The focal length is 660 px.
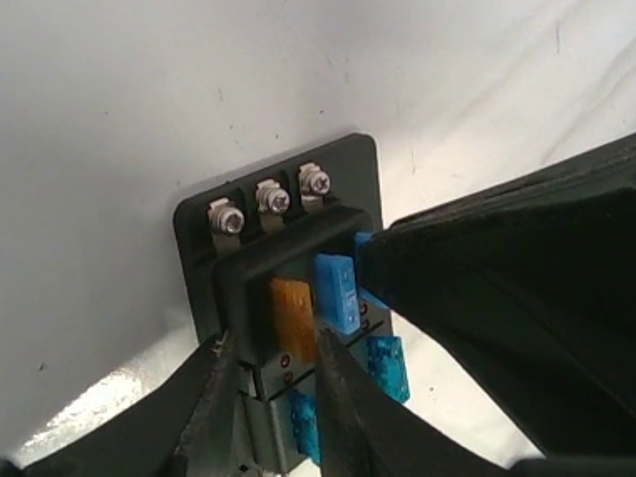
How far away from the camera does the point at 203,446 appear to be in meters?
0.097

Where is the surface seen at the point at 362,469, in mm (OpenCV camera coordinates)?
(5, 27, 76)

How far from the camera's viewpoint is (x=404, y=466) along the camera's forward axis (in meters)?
0.075

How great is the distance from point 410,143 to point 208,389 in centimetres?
12.8

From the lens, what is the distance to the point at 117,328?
14.2 centimetres

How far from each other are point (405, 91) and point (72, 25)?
111 mm

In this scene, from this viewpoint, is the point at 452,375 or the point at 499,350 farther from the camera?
the point at 452,375

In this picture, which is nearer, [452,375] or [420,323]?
[420,323]

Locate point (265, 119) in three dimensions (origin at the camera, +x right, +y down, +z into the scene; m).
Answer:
(-0.013, -0.030, 0.165)

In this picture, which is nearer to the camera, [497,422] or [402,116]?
[402,116]

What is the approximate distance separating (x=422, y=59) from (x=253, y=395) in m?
0.118

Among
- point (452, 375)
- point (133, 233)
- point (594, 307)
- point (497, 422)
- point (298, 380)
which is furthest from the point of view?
point (497, 422)

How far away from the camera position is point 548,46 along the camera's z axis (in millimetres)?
272

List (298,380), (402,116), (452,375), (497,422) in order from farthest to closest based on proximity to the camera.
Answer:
(497,422) > (452,375) > (402,116) > (298,380)

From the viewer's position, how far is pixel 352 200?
188 mm

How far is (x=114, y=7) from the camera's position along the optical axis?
0.129m

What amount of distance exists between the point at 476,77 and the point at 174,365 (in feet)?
0.486

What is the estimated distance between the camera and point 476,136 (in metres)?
0.242

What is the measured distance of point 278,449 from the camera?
0.535ft

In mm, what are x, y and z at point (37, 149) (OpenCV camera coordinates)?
(-54, -17, 122)

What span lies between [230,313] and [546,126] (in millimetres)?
189

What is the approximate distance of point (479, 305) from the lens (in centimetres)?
14.0

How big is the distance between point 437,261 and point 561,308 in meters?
0.029
